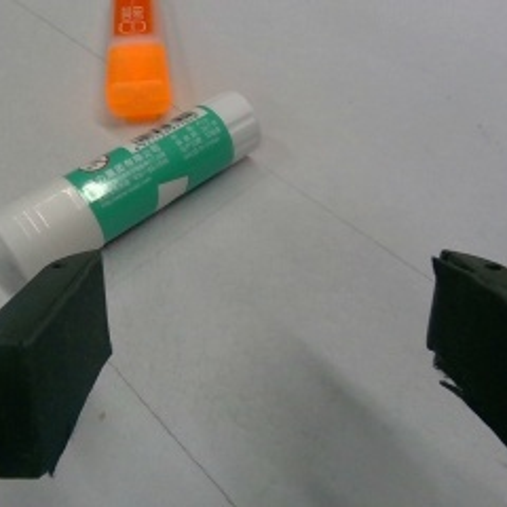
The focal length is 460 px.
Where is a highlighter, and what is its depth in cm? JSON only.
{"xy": [136, 89], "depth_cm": 18.3}
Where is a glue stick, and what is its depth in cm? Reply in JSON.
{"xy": [81, 210], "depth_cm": 14.0}
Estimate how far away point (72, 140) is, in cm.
19.1
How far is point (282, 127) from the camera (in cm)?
19.7
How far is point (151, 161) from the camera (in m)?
0.15
